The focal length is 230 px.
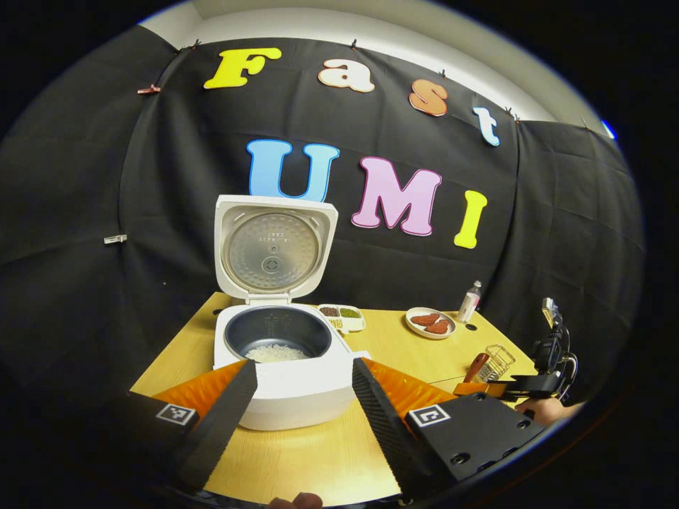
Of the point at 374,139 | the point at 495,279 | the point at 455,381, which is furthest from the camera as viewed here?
the point at 495,279

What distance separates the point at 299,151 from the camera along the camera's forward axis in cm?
70.0

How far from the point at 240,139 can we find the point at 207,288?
25.70 inches

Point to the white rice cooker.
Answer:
(283, 381)

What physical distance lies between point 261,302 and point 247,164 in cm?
53.7

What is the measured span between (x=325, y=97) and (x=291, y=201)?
24.31 inches

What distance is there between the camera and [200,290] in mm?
753

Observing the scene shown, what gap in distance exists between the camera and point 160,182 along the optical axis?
1.947 feet

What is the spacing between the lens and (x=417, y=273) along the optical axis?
0.939 m

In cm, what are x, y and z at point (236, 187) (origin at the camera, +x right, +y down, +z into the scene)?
(-34.7, -26.7, 69.1)

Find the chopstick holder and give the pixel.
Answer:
[496, 362]

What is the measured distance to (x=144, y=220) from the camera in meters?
0.600

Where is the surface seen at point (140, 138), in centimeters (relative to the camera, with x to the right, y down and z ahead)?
(-71.6, -52.2, 48.5)

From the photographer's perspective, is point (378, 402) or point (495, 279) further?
point (495, 279)

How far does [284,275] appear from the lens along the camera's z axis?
1.553ft

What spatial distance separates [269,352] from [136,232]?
71.4 cm

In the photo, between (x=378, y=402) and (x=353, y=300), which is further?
(x=353, y=300)

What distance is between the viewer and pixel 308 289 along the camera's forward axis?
0.508 m

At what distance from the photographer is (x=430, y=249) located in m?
0.921
